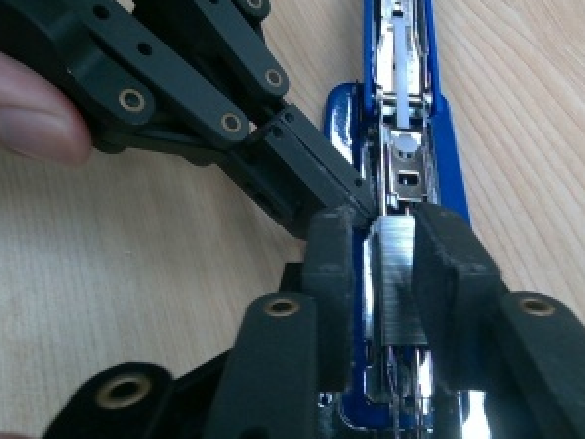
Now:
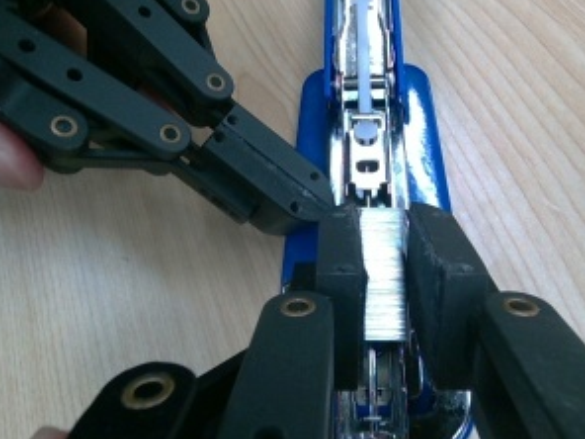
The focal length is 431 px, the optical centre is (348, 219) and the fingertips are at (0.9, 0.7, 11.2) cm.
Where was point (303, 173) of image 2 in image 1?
[348, 178]
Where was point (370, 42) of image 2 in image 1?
[407, 62]
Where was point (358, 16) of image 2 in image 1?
[396, 36]
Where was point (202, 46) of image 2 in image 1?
[261, 40]
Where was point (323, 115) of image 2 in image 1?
[354, 127]
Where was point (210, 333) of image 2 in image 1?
[223, 338]
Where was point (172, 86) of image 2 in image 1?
[223, 76]
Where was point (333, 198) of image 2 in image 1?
[373, 206]
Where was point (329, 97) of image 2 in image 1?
[368, 109]
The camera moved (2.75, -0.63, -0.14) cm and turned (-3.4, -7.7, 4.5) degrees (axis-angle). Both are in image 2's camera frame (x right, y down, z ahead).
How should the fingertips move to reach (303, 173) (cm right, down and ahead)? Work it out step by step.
In image 1: (348, 178)
Lens distortion: small
Corrected for the turn = (348, 178) rotated by (3.4, 7.7, -4.5) degrees = (402, 149)
Disparity in x = 402 − 303 = 99 px
Pixels from centre = 402 − 348 = 54 px
Depth = (focal length × move right − pixels from centre × move ahead) ÷ disparity = (431 × 2.75 − 54 × (-0.14)) ÷ 99 = (1185.25 − (-7.56)) ÷ 99 = 1192.81 ÷ 99 = 12.0 cm
Right of the camera = (x − centre x) × depth ÷ focal length = (303 − 348) × 12.0 ÷ 431 = -1.3 cm
Down from the camera = (y − centre y) × depth ÷ focal length = (173 − 219) × 12.0 ÷ 431 = -1.3 cm
Offset = (right, down, depth) − fingertips = (-1.3, -1.3, 12.0) − (0.9, 0.7, 11.2) = (-2.2, -2.0, 0.8) cm
Would closing now pinch that exact spot? maybe
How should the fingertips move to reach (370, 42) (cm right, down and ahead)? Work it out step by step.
In image 1: (407, 62)
Lens distortion: small
Corrected for the turn = (407, 62) rotated by (3.4, 7.7, -4.5) degrees = (455, 21)
Disparity in x = 455 − 370 = 85 px
Pixels from centre = 455 − 348 = 107 px
Depth = (focal length × move right − pixels from centre × move ahead) ÷ disparity = (431 × 2.75 − 107 × (-0.14)) ÷ 85 = (1185.25 − (-14.98)) ÷ 85 = 1200.23 ÷ 85 = 14.1 cm
Right of the camera = (x − centre x) × depth ÷ focal length = (370 − 348) × 14.1 ÷ 431 = 0.7 cm
Down from the camera = (y − centre y) × depth ÷ focal length = (42 − 219) × 14.1 ÷ 431 = -5.8 cm
Offset = (right, down, depth) − fingertips = (0.7, -5.8, 14.1) − (0.9, 0.7, 11.2) = (-0.2, -6.5, 2.9) cm
Would closing now pinch that exact spot? no
